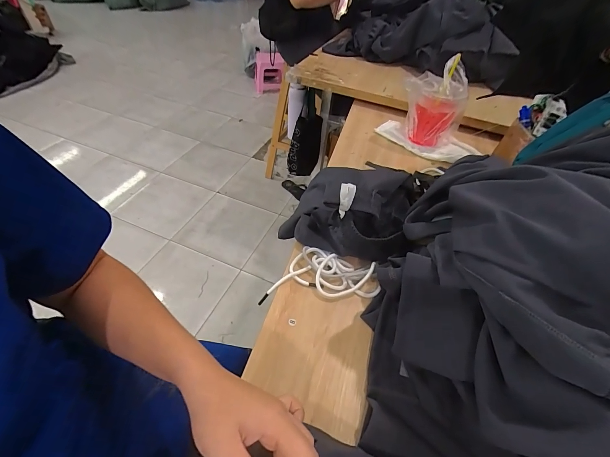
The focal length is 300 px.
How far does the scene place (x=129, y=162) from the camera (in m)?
1.838

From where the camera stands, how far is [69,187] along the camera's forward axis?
0.933 ft

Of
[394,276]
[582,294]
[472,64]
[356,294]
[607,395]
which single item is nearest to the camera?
[607,395]

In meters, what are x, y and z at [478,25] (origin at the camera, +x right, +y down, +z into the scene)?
(0.525, -0.617, 0.906)

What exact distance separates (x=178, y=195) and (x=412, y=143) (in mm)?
1327

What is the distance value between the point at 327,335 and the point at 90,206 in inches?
13.17

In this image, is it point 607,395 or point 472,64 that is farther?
point 472,64

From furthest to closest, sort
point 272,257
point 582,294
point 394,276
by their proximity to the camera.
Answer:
point 272,257 > point 394,276 > point 582,294

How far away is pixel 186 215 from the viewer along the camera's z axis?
5.153 feet

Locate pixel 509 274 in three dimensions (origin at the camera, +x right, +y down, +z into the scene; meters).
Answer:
(0.188, 0.042, 0.280)

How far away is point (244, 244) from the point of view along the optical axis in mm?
1474

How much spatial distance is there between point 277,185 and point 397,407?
154.5cm

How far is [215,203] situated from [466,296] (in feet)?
5.177

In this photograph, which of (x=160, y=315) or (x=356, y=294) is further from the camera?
(x=356, y=294)

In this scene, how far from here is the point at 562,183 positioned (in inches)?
11.38

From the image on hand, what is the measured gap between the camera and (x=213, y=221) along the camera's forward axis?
155.9 centimetres

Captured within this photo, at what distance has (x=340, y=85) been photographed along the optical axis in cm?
93.2

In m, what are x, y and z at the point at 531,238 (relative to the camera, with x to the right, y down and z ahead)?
(0.206, 0.009, 0.279)

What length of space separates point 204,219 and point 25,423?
4.469 ft

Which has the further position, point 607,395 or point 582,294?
point 582,294

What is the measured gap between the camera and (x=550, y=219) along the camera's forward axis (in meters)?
0.277

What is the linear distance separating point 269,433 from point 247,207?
4.930 feet

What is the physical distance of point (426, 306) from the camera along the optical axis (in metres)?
0.344
